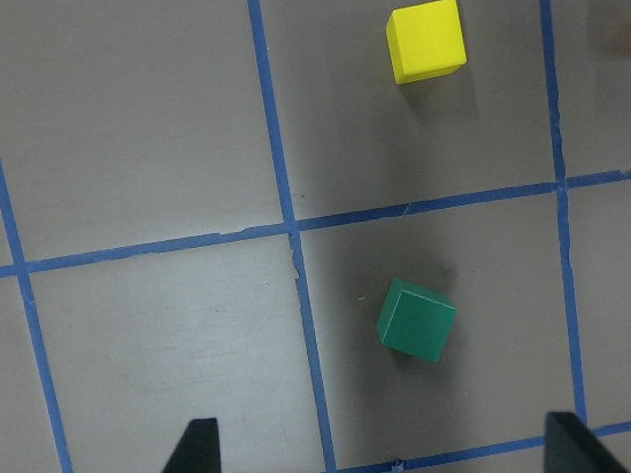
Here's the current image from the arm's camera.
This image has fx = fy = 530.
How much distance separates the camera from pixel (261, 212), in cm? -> 47.2
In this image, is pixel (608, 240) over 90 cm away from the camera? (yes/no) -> No
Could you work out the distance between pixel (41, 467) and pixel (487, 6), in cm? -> 58.0
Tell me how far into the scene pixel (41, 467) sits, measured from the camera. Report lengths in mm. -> 507
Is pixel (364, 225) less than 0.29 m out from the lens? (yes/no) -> No
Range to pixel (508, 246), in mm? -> 474
